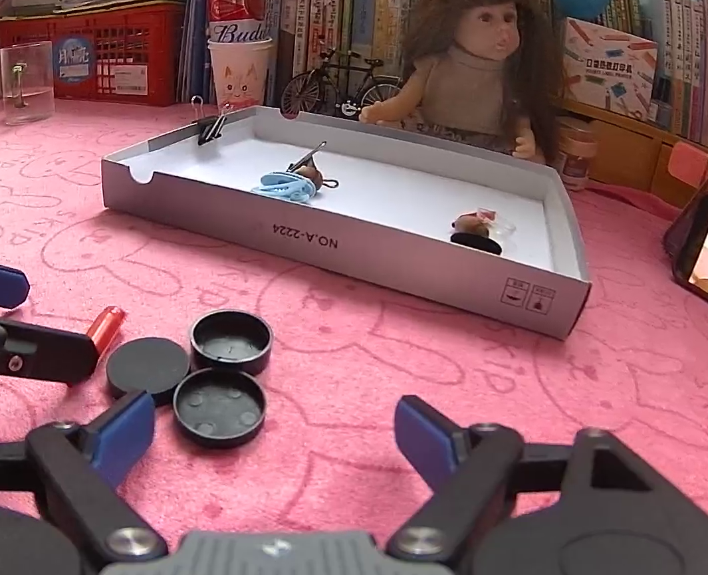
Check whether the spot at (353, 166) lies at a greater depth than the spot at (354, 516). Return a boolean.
True
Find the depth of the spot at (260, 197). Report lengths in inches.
10.3
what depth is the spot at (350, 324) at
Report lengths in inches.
9.3
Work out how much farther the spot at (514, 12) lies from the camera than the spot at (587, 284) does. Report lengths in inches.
7.5
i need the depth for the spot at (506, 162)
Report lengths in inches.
16.9
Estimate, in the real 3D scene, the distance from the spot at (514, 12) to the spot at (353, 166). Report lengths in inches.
9.2
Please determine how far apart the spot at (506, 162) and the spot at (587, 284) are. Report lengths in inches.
9.0
